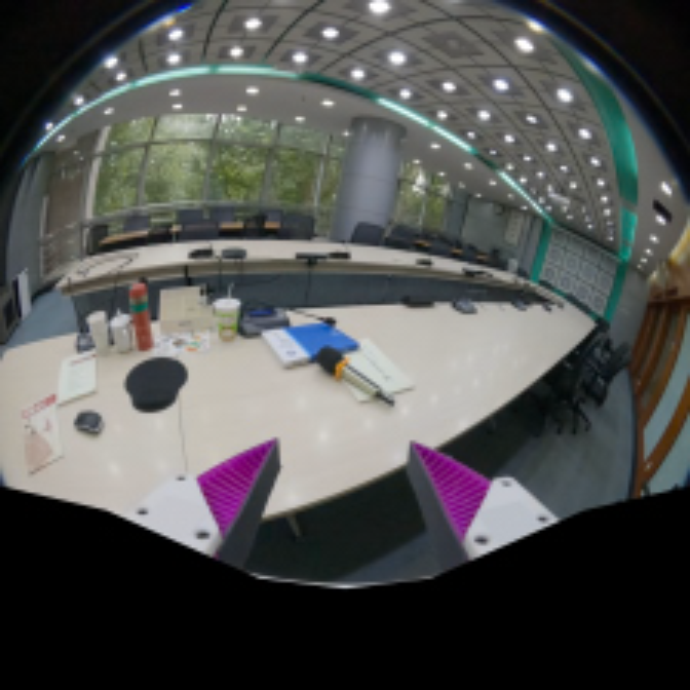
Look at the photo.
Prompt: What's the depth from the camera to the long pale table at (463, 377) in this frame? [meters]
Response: around 0.952 m

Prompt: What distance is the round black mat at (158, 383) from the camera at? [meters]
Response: around 0.616 m

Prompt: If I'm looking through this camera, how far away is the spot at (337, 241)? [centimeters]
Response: around 443.6 cm

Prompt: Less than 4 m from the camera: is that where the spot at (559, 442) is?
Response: yes

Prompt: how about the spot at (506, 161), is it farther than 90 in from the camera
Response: yes

